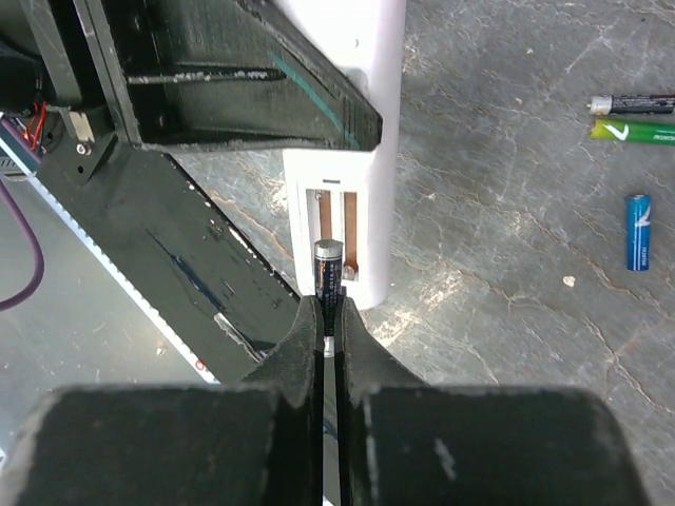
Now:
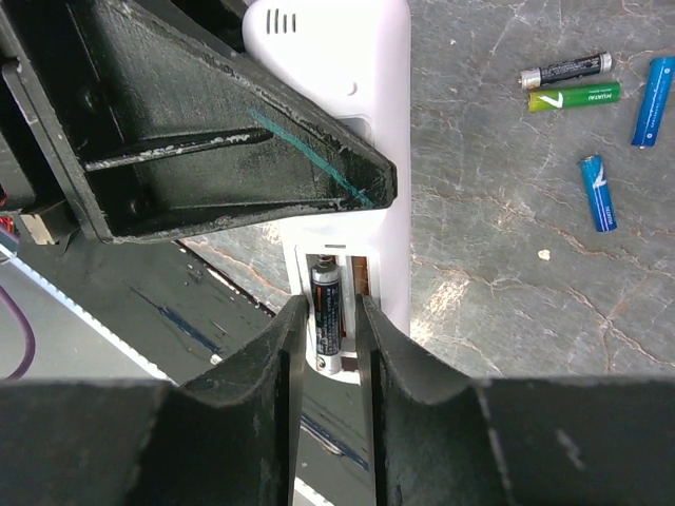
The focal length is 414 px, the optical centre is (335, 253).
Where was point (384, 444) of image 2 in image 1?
on the gripper
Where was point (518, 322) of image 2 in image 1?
[527, 340]
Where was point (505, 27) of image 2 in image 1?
[587, 47]
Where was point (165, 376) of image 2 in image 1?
[164, 324]
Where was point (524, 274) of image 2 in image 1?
[544, 296]
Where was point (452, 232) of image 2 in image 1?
[484, 241]
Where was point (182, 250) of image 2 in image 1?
[207, 204]
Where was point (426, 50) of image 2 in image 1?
[500, 53]
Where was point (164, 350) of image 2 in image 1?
[168, 298]
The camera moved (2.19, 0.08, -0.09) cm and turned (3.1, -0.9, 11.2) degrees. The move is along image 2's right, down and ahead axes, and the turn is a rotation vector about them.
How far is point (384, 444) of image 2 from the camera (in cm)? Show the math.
Match in image 1: it moves with the camera, so can't triangulate
Estimated depth ≈ 8.3 cm
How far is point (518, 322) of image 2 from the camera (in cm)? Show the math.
Match in image 1: (527, 340)
Lens distortion: small
Corrected for the turn = (527, 340) rotated by (-3.1, 0.9, -11.2) degrees = (553, 324)
Disparity in x = 553 − 518 = 35 px
Pixels from centre = 553 − 335 = 218 px
Depth = (focal length × move right − pixels from centre × move ahead) / disparity = (414 × 2.19 − 218 × (-0.09)) / 35 = (906.66 − (-19.62)) / 35 = 926.28 / 35 = 26.5 cm
